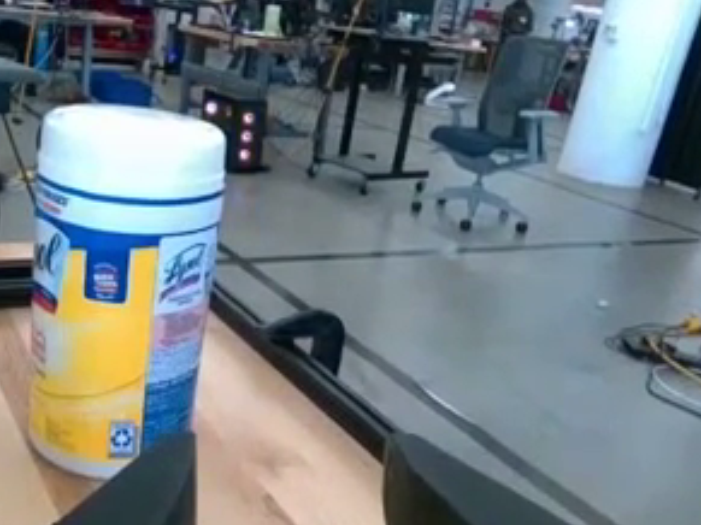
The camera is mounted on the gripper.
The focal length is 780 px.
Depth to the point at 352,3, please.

Its depth is about 5.20 m.

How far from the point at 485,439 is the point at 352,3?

Around 3.54 m.

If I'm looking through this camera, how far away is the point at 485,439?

Maybe 2.44 m.

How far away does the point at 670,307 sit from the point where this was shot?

About 4.02 m.

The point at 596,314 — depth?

Looks like 3.73 m.

